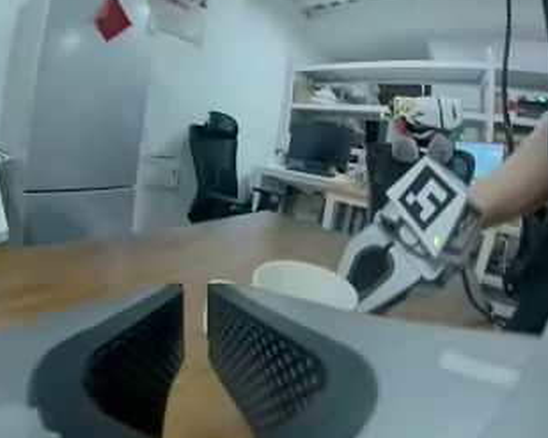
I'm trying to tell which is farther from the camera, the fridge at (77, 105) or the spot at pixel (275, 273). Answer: the fridge at (77, 105)
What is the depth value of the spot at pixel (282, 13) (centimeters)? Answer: 221.5 cm
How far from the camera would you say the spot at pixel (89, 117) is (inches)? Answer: 30.2 in
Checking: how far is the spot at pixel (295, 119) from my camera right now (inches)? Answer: 108.3 in
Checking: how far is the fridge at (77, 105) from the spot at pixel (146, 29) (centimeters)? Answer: 45.7 cm
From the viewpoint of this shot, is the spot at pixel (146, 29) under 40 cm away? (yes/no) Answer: no
